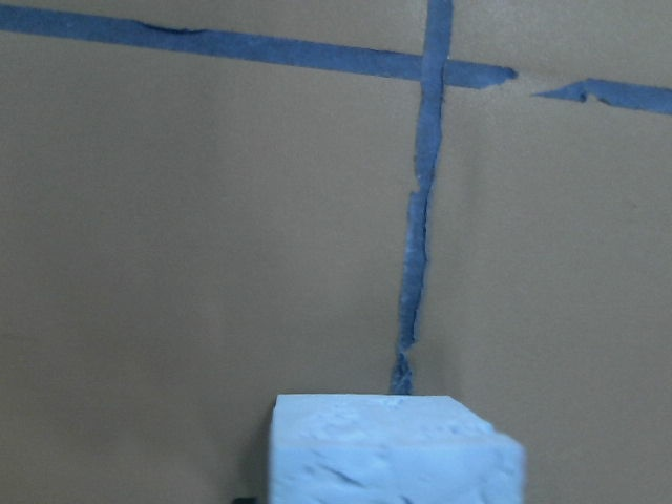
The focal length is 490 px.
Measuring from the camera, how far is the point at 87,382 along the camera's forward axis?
177mm

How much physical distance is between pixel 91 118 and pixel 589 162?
0.191 metres

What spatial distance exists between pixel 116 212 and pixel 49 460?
9.3cm

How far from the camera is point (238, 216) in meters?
0.183

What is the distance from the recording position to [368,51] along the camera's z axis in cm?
18.8

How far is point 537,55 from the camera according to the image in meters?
0.193

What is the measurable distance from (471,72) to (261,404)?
5.92 inches

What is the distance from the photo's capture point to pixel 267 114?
185 millimetres

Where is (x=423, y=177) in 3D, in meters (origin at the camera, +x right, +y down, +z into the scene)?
(0.033, -0.030, 0.188)

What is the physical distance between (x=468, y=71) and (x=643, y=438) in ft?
0.522

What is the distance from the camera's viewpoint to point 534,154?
0.626 ft

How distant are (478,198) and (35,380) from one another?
177 mm

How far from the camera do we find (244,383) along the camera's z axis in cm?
18.0

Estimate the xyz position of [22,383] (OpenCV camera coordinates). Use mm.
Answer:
(-113, 47, 176)

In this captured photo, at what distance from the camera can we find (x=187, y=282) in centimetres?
18.1

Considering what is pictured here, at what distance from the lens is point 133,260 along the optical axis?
0.180 metres

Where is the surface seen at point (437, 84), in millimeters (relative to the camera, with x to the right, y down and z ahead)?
(39, -66, 190)

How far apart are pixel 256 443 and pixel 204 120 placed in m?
0.122
